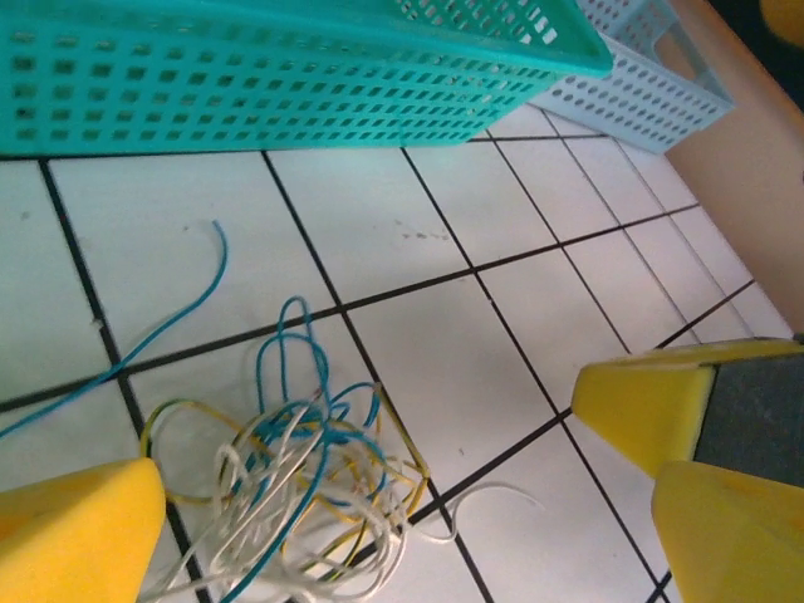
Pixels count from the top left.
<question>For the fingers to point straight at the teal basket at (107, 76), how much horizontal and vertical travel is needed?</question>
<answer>Translate 0.101 metres to the left and 0.068 metres up.</answer>
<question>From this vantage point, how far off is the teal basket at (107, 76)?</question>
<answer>0.167 metres or so.</answer>
